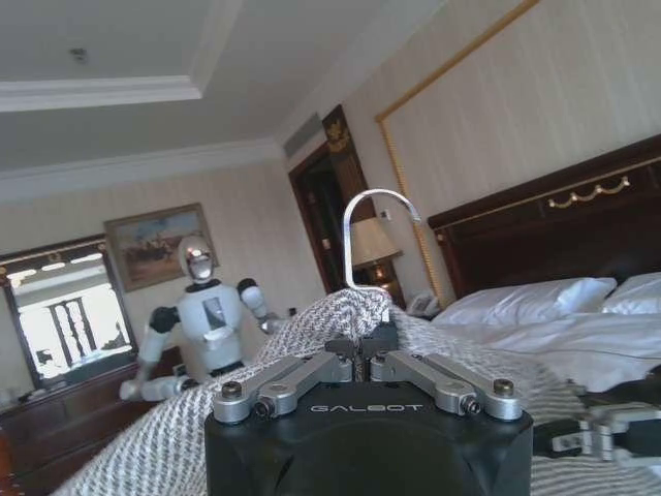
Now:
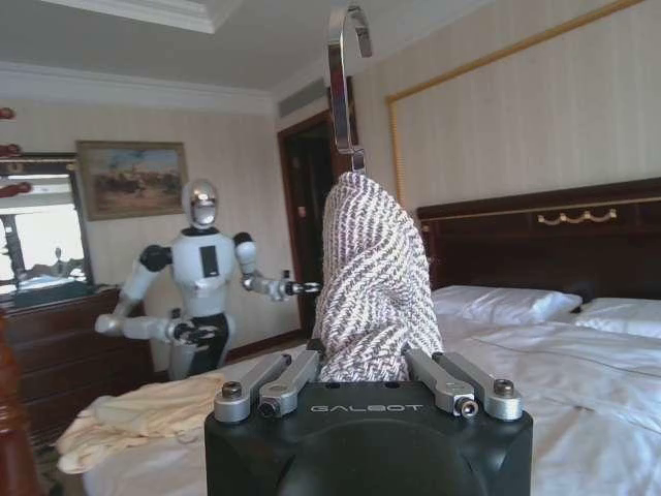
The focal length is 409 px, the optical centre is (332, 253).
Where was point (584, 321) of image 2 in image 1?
[611, 307]
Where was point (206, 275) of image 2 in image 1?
[213, 327]
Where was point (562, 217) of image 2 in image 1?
[573, 197]
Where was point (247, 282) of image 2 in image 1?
[264, 326]
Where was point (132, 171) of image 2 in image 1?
[158, 238]
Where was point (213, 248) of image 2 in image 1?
[216, 300]
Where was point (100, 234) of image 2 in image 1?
[138, 303]
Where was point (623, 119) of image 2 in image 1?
[611, 80]
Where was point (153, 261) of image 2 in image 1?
[161, 323]
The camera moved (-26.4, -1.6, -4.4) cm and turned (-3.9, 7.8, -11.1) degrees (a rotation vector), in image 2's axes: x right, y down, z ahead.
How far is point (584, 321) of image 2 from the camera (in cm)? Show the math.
In image 1: (611, 307)
Lens distortion: small
With the camera's turn undone = (611, 307) rotated by (3.9, -7.8, 11.1) degrees = (523, 319)
Parallax in x = 523 − 584 = -61 px
Pixels from centre = 523 − 332 = 191 px
Depth = (focal length × move right − pixels from centre × move ahead) ÷ parallax = (409 × (-26.4) − 191 × (-4.4)) ÷ (-61) = (-10797.6 − (-840.4)) ÷ (-61) = -9957.2 ÷ (-61) = 163.2 cm
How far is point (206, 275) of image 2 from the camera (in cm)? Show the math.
In image 1: (213, 327)
Lens distortion: small
With the camera's turn undone = (213, 327) rotated by (3.9, -7.8, 11.1) degrees = (141, 271)
Parallax in x = 141 − 206 = -65 px
Pixels from centre = 141 − 332 = -191 px
Depth = (focal length × move right − pixels from centre × move ahead) ÷ parallax = (409 × (-26.4) − (-191) × (-4.4)) ÷ (-65) = (-10797.6 − 840.4) ÷ (-65) = -11638 ÷ (-65) = 179.0 cm
